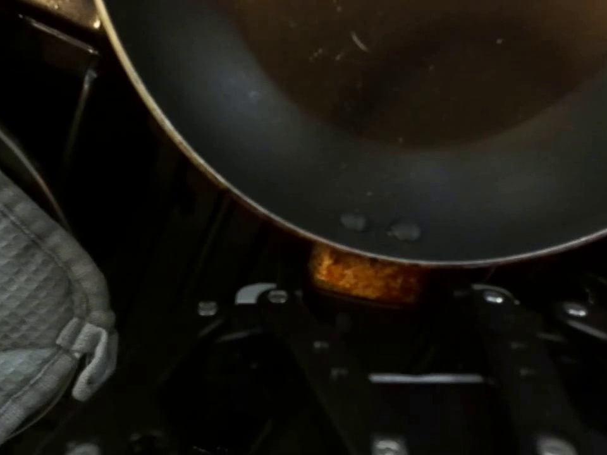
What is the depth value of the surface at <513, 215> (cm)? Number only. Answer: 15
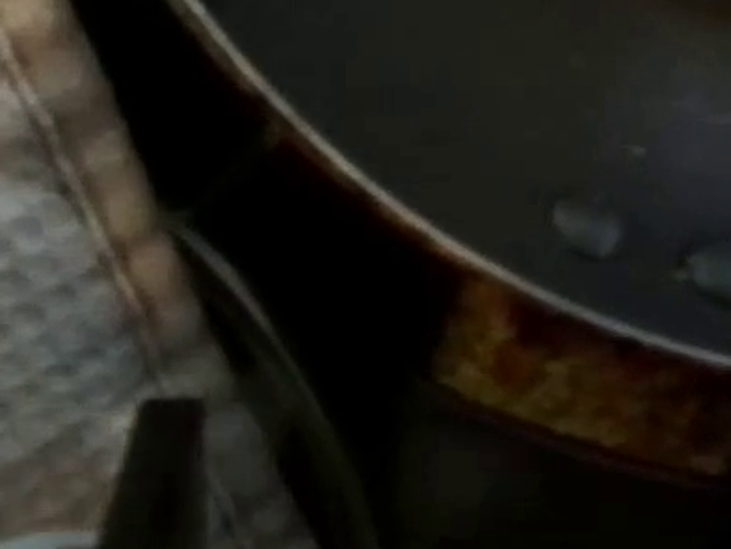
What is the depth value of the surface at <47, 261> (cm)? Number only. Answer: 15
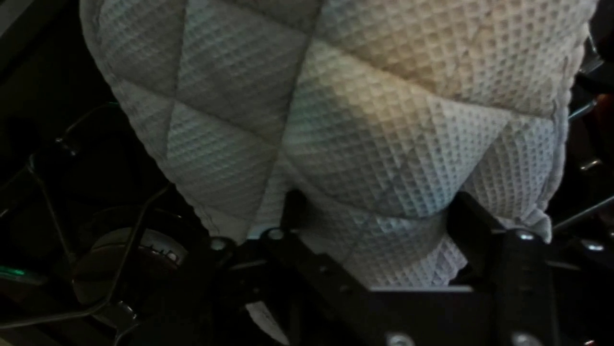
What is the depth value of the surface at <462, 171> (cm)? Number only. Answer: 14
